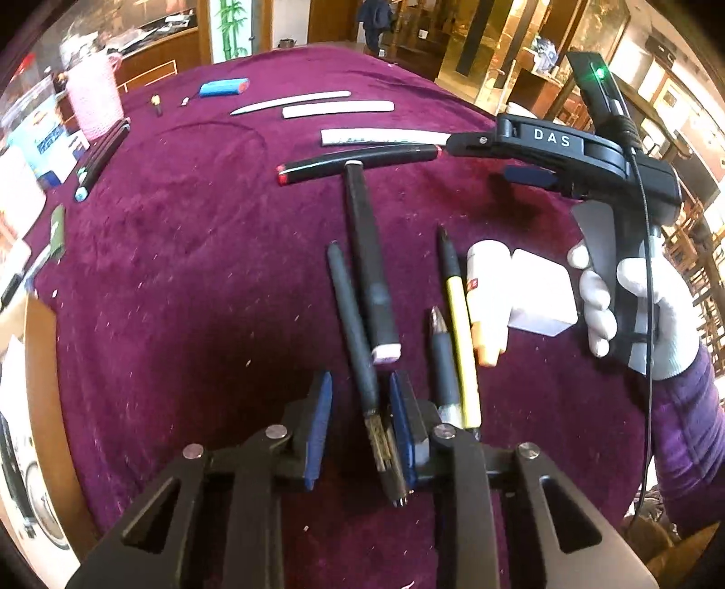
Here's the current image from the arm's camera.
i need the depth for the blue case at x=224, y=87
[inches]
roughly 10.3 inches

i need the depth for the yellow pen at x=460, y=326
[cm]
roughly 14.1 centimetres

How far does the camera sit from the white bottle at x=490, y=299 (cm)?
roughly 13.8 centimetres

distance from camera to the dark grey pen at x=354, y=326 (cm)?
roughly 13.9 centimetres

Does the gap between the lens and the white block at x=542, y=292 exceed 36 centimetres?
nope

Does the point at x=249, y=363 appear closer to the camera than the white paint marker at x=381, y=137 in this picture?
yep

